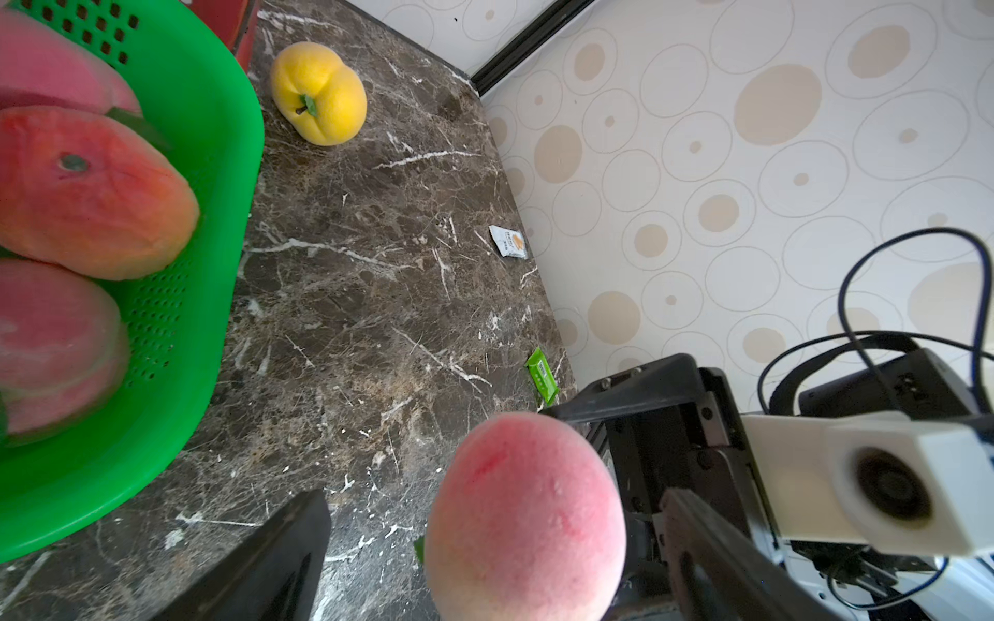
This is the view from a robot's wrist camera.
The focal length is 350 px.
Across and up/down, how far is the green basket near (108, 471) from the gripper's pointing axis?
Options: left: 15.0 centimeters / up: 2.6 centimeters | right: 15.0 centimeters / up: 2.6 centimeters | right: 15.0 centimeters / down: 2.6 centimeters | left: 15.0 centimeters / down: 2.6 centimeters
left: 15.0 centimeters / down: 2.6 centimeters
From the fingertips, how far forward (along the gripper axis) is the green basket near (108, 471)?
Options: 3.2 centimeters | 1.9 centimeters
3.2 centimeters
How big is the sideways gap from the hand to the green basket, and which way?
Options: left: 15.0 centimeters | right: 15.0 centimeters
left: 15.0 centimeters
